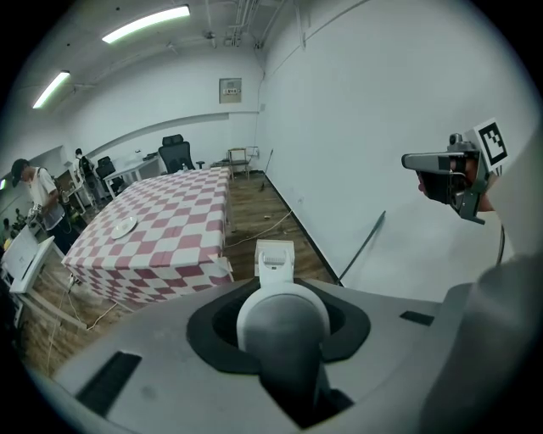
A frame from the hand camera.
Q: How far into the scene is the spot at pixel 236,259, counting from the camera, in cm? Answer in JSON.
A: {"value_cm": 117.7}
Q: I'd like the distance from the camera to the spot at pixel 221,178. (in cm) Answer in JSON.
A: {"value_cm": 85.1}
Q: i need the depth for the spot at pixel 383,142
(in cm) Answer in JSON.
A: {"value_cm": 49.7}
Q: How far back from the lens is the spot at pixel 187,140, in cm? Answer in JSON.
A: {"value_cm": 225.8}
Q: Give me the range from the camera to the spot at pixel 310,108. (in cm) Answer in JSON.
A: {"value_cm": 97.2}
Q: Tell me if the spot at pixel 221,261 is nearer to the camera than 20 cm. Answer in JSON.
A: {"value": false}
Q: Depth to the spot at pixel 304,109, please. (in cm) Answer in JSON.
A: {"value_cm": 106.0}
